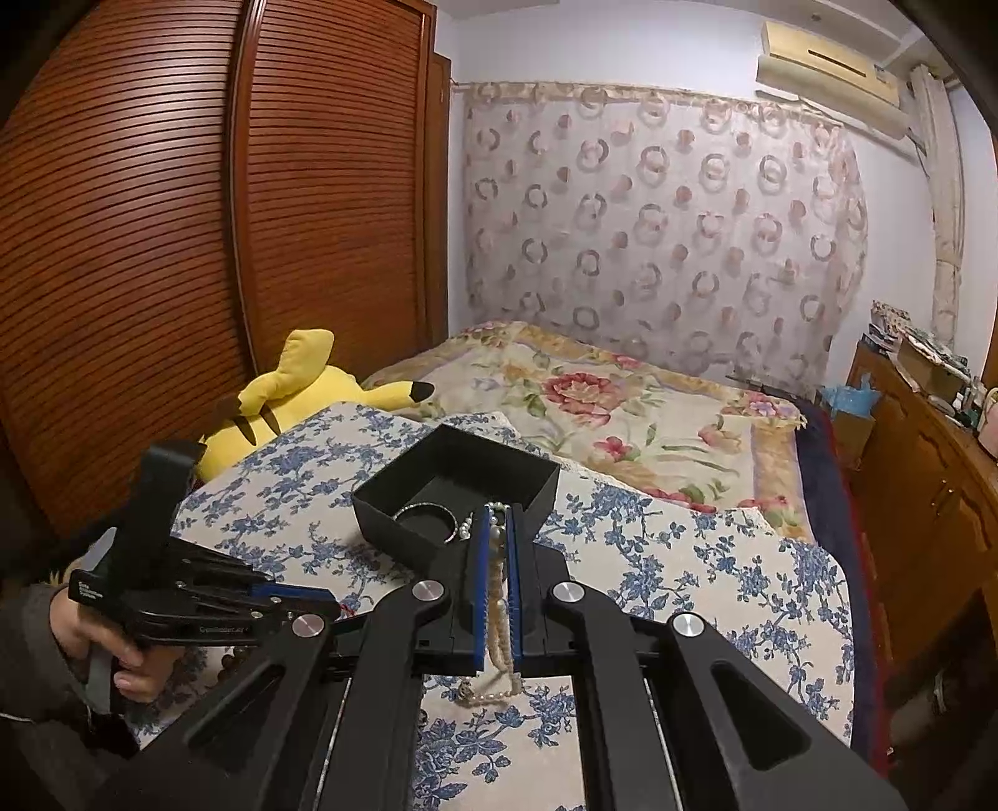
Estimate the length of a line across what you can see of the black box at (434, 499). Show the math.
Physical size ≈ 17.2 cm
Edge pixels: (359, 525), (549, 461)
Size in pixels = √((549 − 359)² + (525 − 461)²) = 200 px
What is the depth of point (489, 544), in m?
0.105
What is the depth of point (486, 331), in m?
1.465
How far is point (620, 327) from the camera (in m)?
2.032
